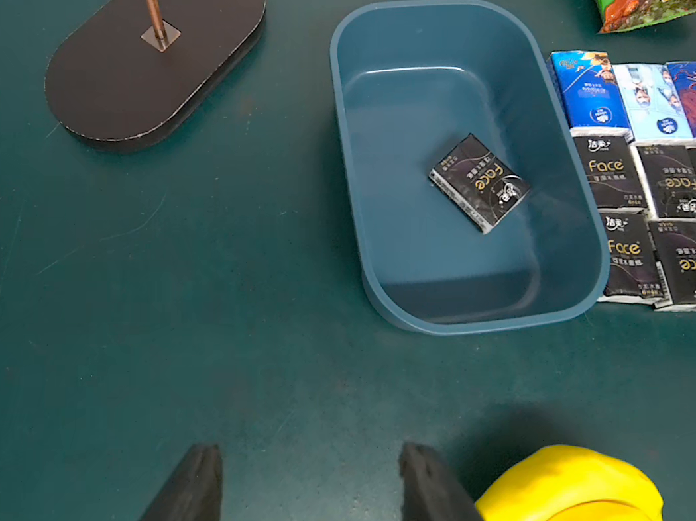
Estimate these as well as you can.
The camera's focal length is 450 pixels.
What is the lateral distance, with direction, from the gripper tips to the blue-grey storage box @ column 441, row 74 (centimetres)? I'd say 11.3cm to the right.
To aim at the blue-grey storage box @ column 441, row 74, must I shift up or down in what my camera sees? Up, in its own frame.
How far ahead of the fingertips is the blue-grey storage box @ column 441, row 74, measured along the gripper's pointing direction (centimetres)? 34.6cm.
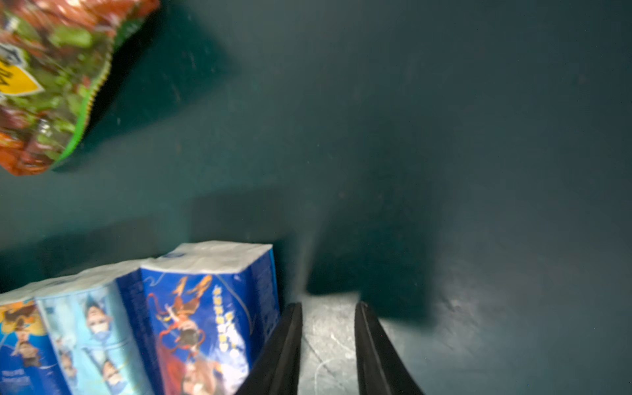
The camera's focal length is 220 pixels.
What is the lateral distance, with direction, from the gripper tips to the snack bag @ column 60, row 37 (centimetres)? I'd say 9.9cm to the left.
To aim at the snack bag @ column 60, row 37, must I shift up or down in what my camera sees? Up, in its own frame.
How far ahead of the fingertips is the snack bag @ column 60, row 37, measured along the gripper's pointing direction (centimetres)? 3.6cm.
